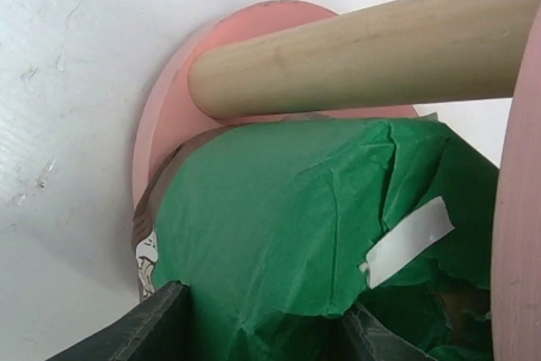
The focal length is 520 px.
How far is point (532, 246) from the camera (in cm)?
10.0
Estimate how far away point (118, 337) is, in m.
0.100
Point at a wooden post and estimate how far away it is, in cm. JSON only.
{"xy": [428, 48], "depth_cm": 13.5}
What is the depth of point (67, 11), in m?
0.215
